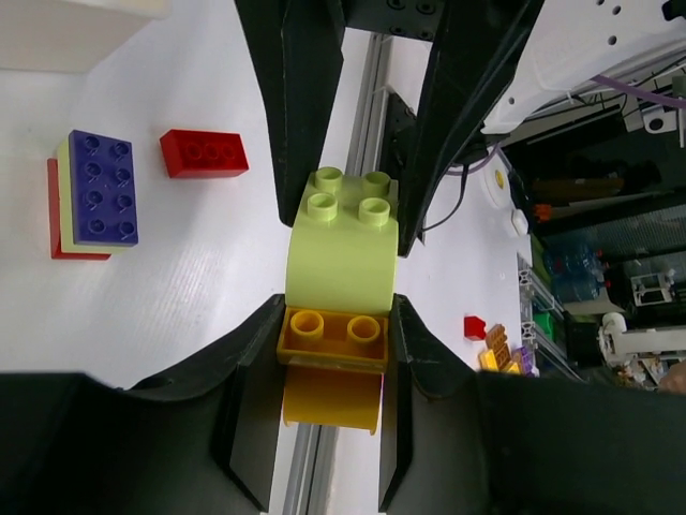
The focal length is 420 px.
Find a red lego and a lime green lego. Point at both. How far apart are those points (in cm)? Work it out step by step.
Red lego: at (196, 155), depth ≈ 31.9 cm
Lime green lego: at (344, 238), depth ≈ 12.5 cm
Offset in the image plane ≈ 13.4 cm
Depth offset = 31.9 - 12.5 = 19.4 cm
Total distance = √(offset in the image plane² + depth offset²) = √(13.4² + 19.4²) = 23.6 cm
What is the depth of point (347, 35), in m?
0.573
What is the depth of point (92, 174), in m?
0.231
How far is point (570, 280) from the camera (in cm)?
423.7
